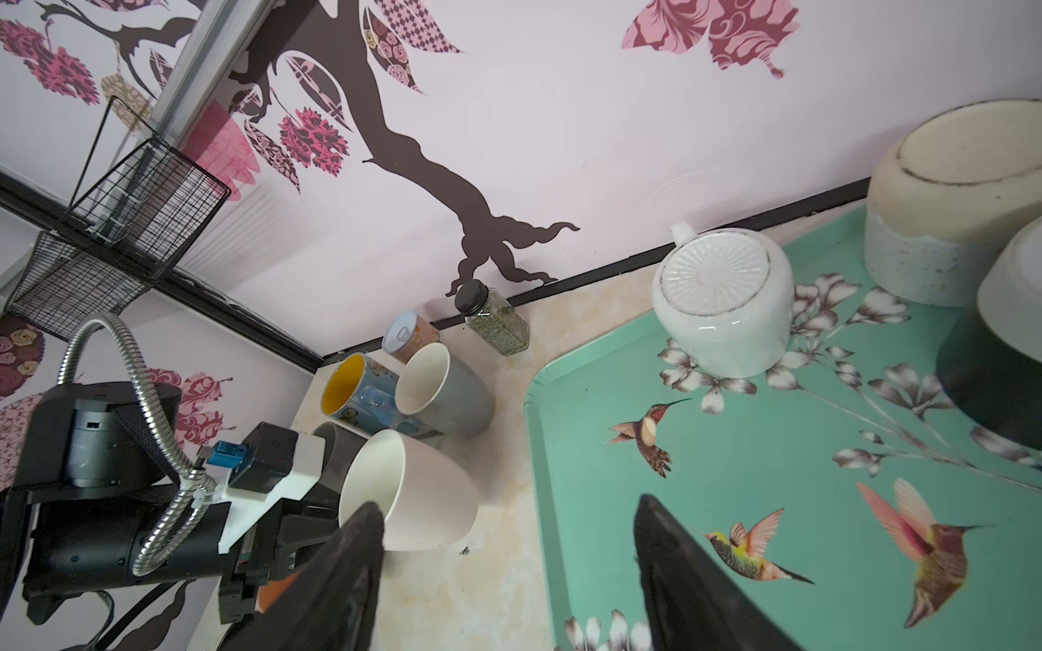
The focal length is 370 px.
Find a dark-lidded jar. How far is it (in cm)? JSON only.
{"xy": [494, 319], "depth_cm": 43.4}
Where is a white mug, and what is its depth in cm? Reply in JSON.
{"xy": [429, 516], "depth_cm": 28.7}
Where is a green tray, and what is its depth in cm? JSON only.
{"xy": [823, 430], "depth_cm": 25.6}
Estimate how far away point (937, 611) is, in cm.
19.2
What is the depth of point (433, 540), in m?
0.299
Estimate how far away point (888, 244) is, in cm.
25.0
